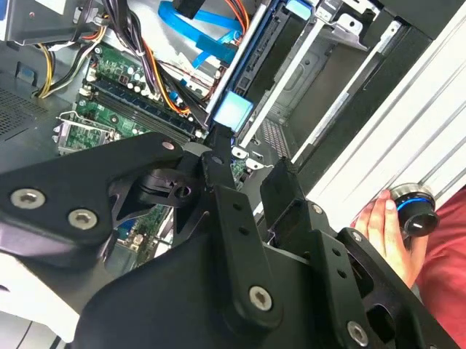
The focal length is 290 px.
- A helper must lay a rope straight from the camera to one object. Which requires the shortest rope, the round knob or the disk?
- The disk.
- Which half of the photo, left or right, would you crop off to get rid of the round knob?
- Right.
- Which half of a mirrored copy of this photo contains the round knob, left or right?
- Left.
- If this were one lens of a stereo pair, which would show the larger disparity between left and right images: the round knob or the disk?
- The disk.
